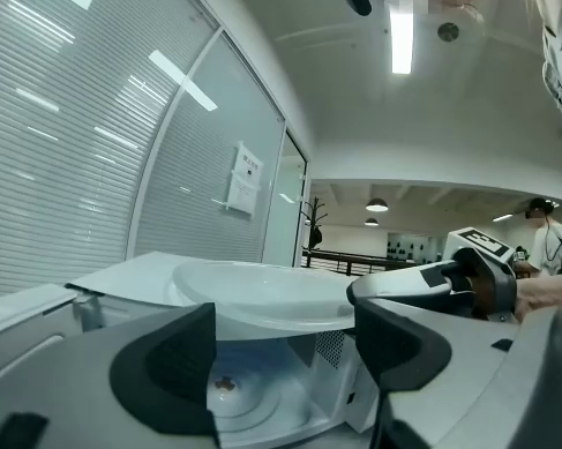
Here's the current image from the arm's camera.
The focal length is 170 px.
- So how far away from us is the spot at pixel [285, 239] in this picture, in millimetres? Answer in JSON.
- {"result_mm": 2017}
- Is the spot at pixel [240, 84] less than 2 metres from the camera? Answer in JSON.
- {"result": true}
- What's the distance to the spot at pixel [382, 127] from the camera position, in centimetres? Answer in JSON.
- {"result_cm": 215.1}
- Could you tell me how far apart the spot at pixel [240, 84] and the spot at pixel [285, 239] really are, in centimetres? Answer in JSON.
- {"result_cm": 157.5}
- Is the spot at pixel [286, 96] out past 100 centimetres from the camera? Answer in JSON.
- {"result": true}
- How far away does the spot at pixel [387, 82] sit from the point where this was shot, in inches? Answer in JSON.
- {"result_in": 68.8}
